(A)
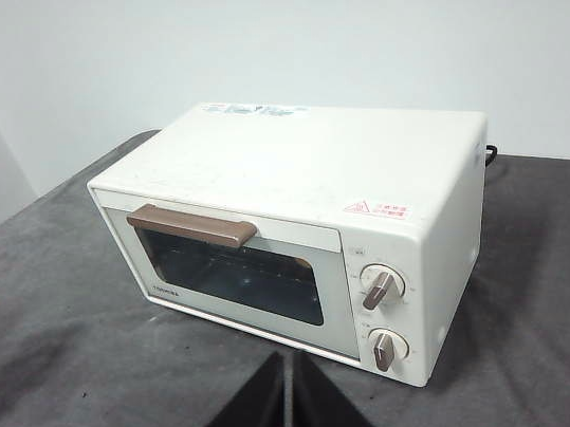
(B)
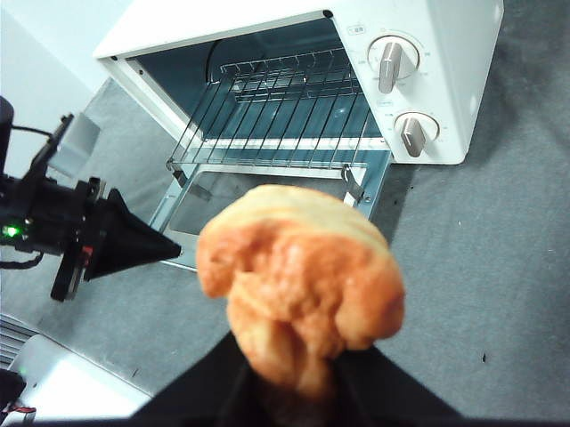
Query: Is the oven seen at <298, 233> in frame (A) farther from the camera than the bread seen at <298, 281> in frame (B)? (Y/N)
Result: Y
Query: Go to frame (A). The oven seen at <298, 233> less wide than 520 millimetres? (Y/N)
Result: Y
